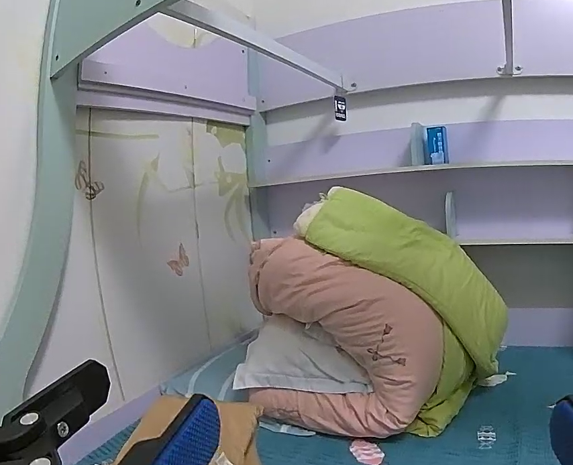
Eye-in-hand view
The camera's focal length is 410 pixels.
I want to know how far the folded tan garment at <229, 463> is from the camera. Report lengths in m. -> That's 0.584 m.
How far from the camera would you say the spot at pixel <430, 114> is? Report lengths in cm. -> 132.7 cm from the camera.
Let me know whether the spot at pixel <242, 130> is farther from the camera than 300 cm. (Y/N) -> N
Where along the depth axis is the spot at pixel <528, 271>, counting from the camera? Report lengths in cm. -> 119.4 cm or so.
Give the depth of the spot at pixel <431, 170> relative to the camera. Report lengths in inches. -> Maybe 50.3 in.
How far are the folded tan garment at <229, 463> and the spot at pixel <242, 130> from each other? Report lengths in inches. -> About 49.5 in apart.
